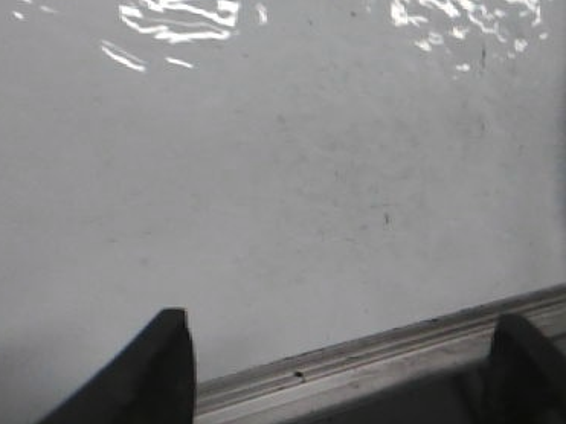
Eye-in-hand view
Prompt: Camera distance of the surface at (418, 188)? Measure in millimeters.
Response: 214 millimeters

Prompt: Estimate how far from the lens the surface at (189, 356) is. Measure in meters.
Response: 0.107 meters

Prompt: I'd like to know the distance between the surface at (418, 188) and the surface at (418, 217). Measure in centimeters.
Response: 0.9 centimeters

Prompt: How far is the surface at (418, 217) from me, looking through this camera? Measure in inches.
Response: 8.6 inches

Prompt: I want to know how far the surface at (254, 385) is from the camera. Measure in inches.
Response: 8.5 inches

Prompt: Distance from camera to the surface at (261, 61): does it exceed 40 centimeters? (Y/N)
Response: N

